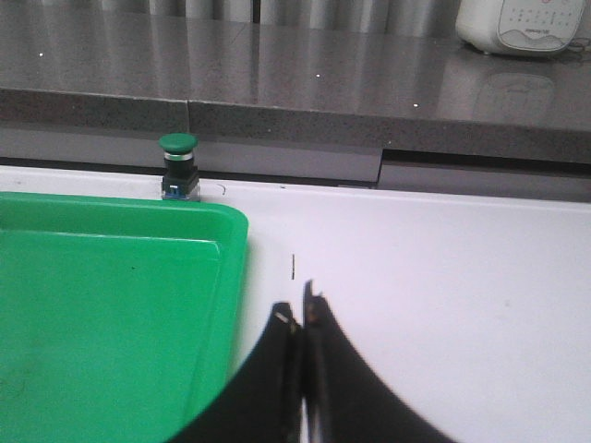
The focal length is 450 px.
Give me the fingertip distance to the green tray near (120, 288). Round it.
28 cm

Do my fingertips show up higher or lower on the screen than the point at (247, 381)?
higher

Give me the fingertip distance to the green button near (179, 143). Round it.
36 cm

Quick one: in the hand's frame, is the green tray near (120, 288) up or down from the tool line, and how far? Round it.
down: 11 cm

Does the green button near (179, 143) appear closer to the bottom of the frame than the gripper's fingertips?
no

